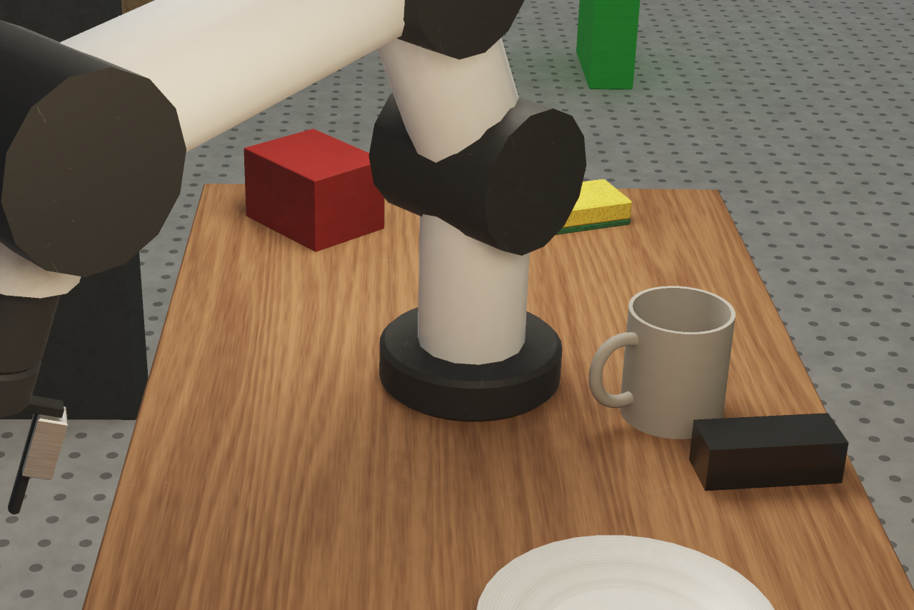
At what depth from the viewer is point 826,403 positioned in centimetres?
267.9

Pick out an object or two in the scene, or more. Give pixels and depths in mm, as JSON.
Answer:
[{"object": "mug", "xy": [670, 361], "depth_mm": 1118}, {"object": "box", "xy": [307, 201], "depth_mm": 1407}]

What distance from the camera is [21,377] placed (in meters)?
0.841

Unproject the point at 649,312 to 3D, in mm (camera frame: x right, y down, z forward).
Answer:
(147, 6, 1177)

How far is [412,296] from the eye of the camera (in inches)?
52.96

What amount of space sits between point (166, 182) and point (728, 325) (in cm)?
47.6

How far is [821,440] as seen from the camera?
3.561 ft

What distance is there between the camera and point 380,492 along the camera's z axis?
3.516 feet

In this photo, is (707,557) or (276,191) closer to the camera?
(707,557)

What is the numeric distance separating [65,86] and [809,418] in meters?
0.606

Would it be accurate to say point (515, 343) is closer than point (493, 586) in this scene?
No

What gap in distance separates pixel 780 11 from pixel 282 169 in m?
3.746

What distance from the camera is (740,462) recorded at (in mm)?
1078

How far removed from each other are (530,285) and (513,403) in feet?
0.771

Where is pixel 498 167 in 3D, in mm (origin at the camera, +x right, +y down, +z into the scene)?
(29, -95, 1064)

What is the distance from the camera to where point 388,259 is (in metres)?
1.412

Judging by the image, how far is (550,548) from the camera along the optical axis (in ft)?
3.251

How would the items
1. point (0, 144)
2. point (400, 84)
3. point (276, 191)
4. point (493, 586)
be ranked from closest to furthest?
1. point (0, 144)
2. point (493, 586)
3. point (400, 84)
4. point (276, 191)
